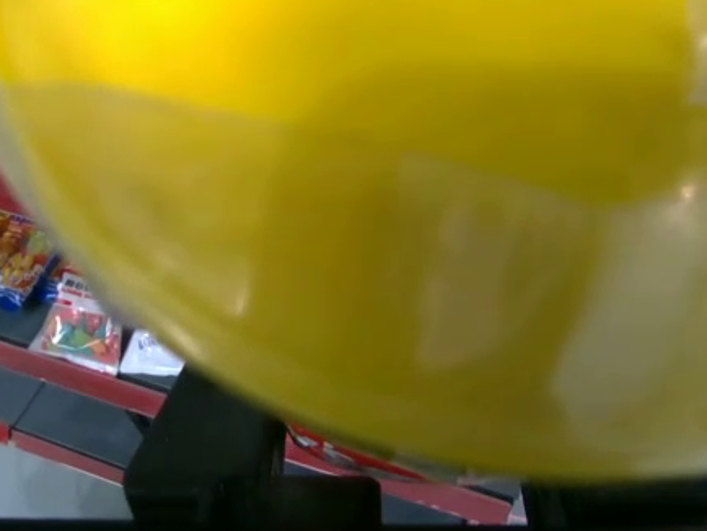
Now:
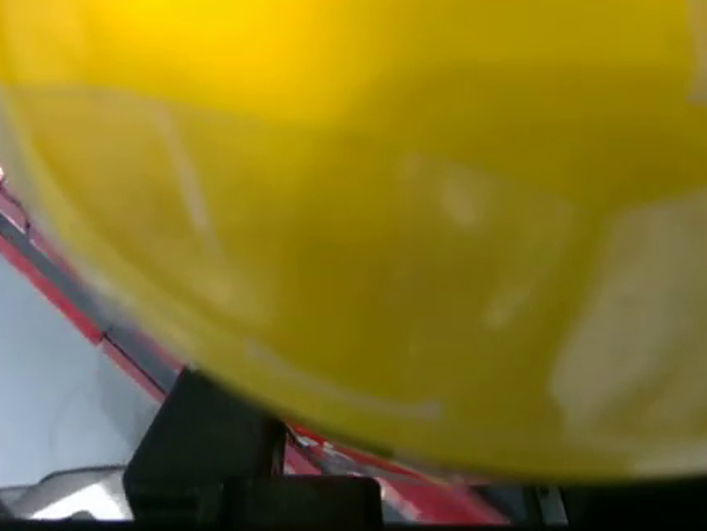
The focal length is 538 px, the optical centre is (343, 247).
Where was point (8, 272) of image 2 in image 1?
out of view
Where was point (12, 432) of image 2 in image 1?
out of view
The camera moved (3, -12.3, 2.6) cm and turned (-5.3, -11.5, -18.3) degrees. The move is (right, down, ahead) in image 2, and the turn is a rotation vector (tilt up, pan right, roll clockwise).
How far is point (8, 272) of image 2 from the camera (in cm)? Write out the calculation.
Match in image 1: out of view, so can't triangulate
Depth by eye ≈ 132.5 cm
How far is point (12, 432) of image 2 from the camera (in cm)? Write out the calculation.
Match in image 1: out of view, so can't triangulate
Depth by eye ≈ 115.0 cm
